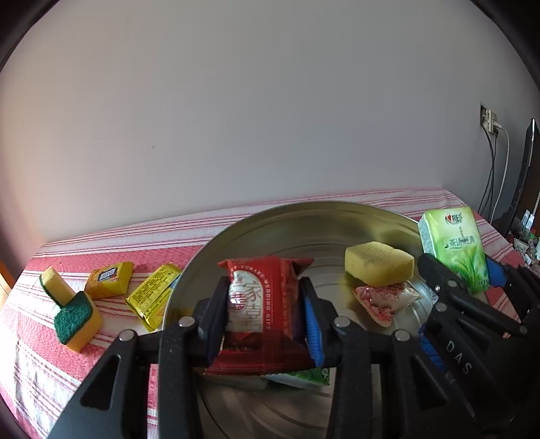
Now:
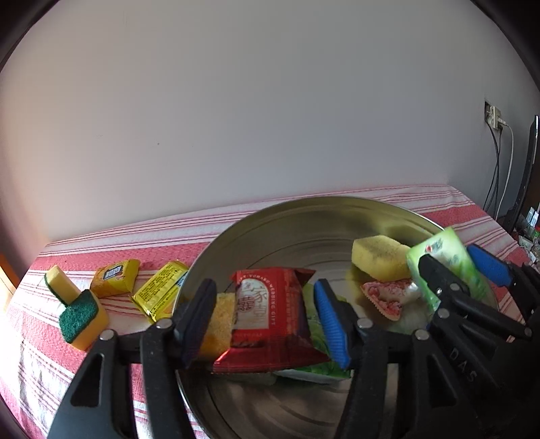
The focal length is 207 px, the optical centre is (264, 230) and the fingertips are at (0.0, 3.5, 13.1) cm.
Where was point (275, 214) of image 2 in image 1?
[270, 218]
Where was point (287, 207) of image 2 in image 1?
[281, 211]
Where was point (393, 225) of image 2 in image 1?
[386, 230]
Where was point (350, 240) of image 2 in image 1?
[343, 246]
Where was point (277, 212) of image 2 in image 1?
[271, 216]
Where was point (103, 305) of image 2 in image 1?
[97, 307]
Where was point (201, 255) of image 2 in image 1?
[195, 258]
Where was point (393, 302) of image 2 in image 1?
[385, 308]
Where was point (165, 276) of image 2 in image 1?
[159, 279]
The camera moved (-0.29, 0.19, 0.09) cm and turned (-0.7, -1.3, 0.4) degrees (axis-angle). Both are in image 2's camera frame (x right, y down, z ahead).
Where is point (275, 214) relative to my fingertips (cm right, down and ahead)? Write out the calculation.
In image 1: (270, 218)
Lens distortion: small
Without the rotation = (270, 218) rotated by (0.7, 1.3, -0.4) degrees = (275, 215)
Disparity in y = 215 - 214 = 1 px, too small to triangulate
Depth by eye ≈ 21.6 cm
Right of the camera = (x - centre x) * depth / focal length = (275 - 264) * 21.6 / 207 = 1.1 cm
Down from the camera = (y - centre y) * depth / focal length = (214 - 230) * 21.6 / 207 = -1.7 cm
Offset = (right, down, depth) - fingertips = (1.1, -1.7, 21.6) - (0.0, 3.5, 13.1) = (1.1, -5.2, 8.5) cm
Between the fingers? no
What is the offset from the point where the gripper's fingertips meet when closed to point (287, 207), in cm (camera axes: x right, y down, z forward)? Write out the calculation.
In image 1: (281, 211)
Lens distortion: small
Without the rotation = (281, 211) rotated by (0.7, 1.3, -0.4) degrees = (286, 208)
Disparity in x = 286 - 287 = -1 px, too small to triangulate
Depth by eye ≈ 21.9 cm
Right of the camera = (x - centre x) * depth / focal length = (287 - 264) * 21.9 / 207 = 2.4 cm
Down from the camera = (y - centre y) * depth / focal length = (207 - 230) * 21.9 / 207 = -2.4 cm
Offset = (right, down, depth) - fingertips = (2.4, -2.4, 21.9) - (0.0, 3.5, 13.1) = (2.4, -5.9, 8.8) cm
Between the fingers? no
